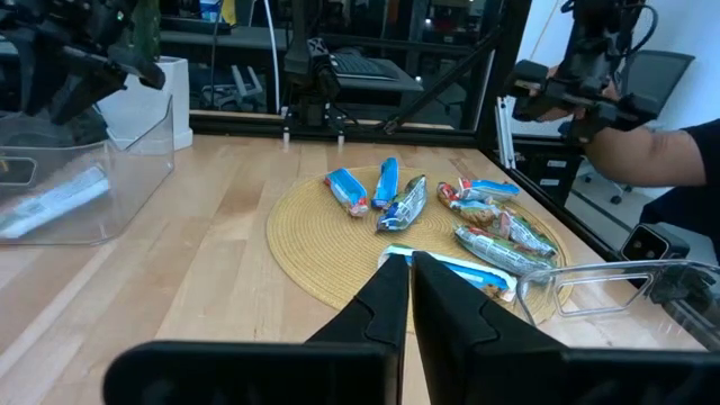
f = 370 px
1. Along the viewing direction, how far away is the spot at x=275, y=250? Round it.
15 in
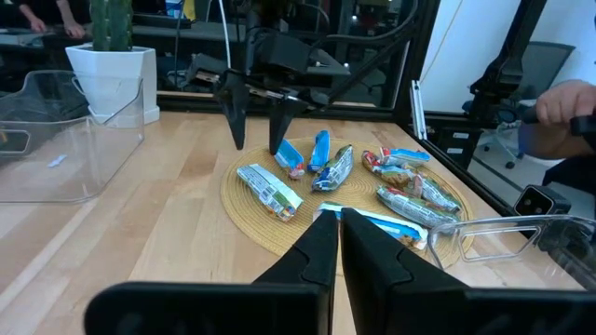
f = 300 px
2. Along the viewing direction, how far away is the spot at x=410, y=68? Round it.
28 in
